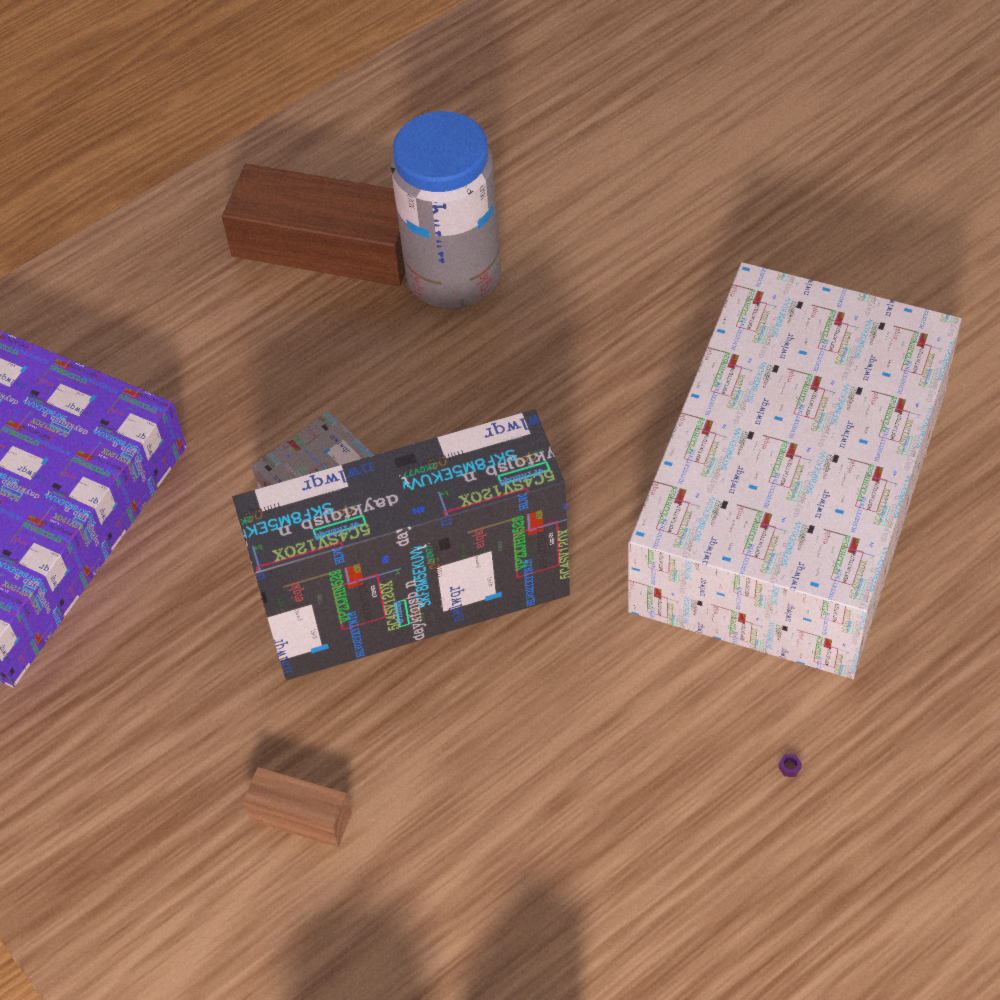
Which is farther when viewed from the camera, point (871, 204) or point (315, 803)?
point (871, 204)

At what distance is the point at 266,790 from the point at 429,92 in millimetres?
644

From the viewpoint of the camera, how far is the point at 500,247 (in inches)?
62.50

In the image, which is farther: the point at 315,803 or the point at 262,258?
the point at 262,258

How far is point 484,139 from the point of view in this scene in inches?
57.19

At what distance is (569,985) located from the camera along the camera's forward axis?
126.2cm

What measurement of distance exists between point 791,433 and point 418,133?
1.128ft

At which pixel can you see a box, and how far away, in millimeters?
(408, 543), 1297 millimeters

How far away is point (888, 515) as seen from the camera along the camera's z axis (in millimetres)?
1330

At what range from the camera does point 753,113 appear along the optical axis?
1.651 metres

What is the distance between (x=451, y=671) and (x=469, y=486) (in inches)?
6.04

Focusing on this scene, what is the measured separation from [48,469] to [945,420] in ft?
2.090

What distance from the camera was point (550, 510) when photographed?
1.317m

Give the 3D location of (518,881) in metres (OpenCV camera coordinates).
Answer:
(0.012, 0.242, 1.301)

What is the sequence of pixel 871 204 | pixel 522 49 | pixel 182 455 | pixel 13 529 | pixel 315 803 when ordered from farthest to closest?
1. pixel 522 49
2. pixel 871 204
3. pixel 182 455
4. pixel 13 529
5. pixel 315 803

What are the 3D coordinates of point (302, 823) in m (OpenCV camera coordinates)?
(-0.126, 0.206, 1.306)

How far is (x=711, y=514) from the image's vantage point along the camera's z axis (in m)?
1.337

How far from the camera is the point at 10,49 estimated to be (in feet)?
8.976
